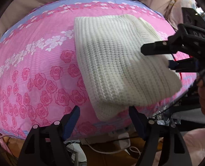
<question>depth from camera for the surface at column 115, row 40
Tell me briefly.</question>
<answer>I'd say 11.9 centimetres.</answer>
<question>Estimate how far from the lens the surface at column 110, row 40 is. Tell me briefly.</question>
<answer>The depth is 11.8 centimetres.</answer>
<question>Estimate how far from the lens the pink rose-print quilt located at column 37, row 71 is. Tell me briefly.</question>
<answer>The pink rose-print quilt located at column 37, row 71 sits about 15.1 centimetres away.</answer>
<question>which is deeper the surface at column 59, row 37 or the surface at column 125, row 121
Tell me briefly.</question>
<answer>The surface at column 59, row 37 is the farther one.</answer>
